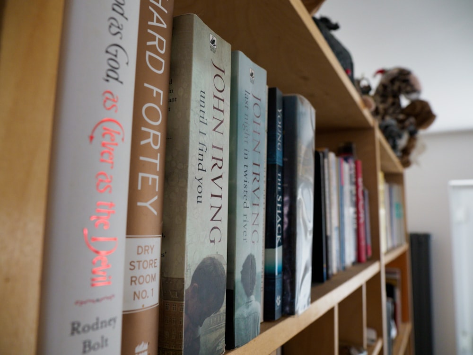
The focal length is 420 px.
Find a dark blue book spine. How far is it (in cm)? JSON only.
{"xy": [273, 208], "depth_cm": 32.6}
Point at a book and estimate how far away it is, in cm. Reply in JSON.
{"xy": [246, 199], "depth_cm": 28.9}
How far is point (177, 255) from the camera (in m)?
0.244
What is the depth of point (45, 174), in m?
0.197
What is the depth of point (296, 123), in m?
0.352
